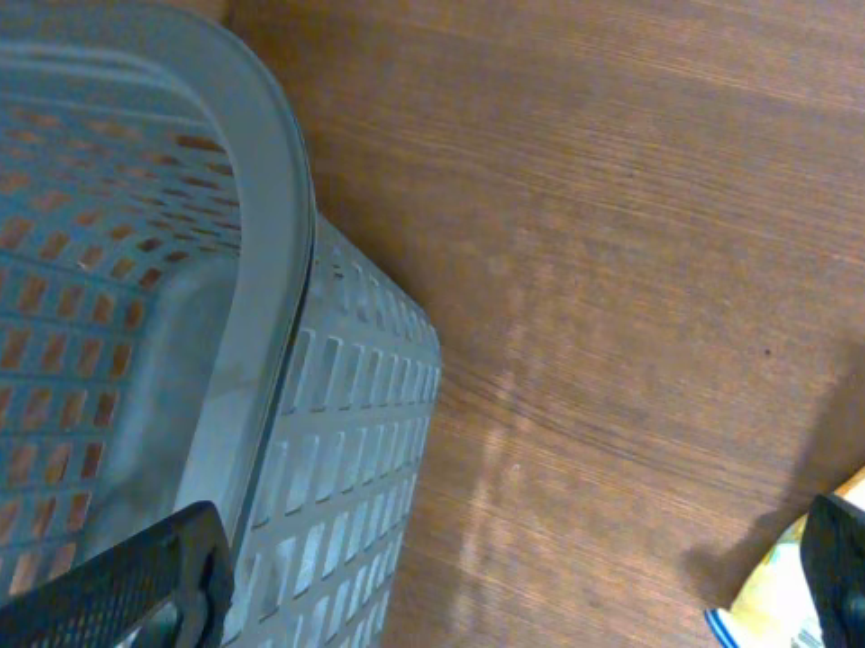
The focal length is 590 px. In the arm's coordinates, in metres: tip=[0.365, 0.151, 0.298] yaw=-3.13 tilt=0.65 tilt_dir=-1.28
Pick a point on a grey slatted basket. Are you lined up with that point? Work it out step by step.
Grey slatted basket: at (154, 281)
Where the gripper would land if lowered straight down: (609, 450)
Offset right in the picture: about -0.322 m
Offset up in the picture: about 0.114 m
Picture right, in the arm's axes = (cos(yaw), sin(yaw)) = (cos(-3.13), sin(-3.13)) = (-1.000, -0.012)
Picture up, in the arm's axes = (-sin(yaw), cos(yaw)) = (0.012, -1.000)
Move = offset right * picture right + offset up * picture up = -0.322 * (-1.000, -0.012) + 0.114 * (0.012, -1.000) = (0.323, -0.110) m
Goal = tip + move = (0.365, 0.151) + (0.323, -0.110) = (0.688, 0.041) m
Distance to move = sqrt(0.323^2 + (-0.110)^2) = 0.341 m
Lined up (within 0.02 m)? 0.341 >= 0.02, so no
